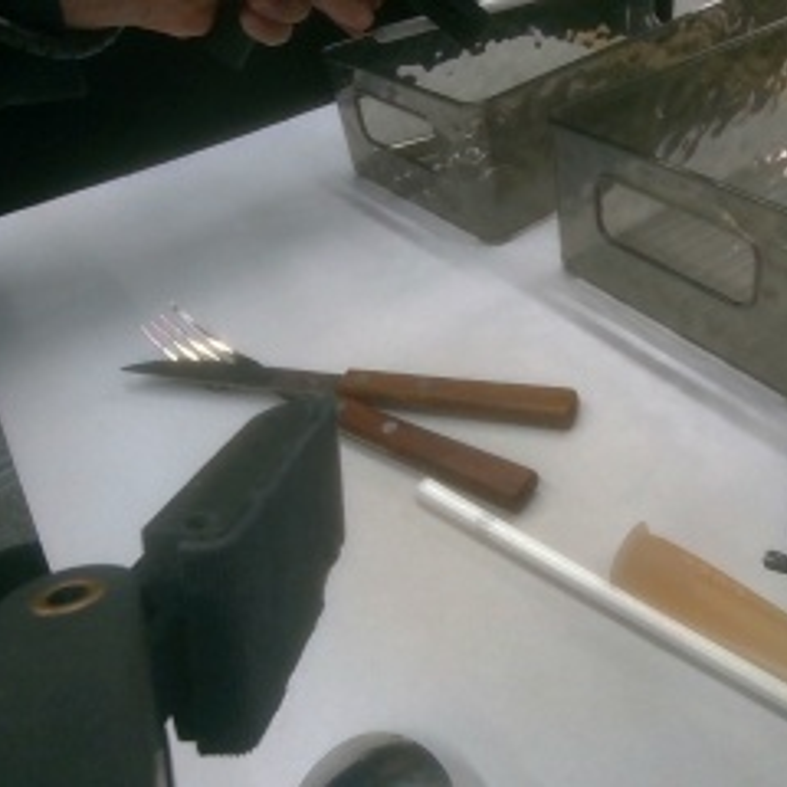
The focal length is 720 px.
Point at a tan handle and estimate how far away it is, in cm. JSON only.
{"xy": [746, 624], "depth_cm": 19.6}
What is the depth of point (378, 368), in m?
0.315
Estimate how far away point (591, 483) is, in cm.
25.3
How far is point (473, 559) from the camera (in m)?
0.235
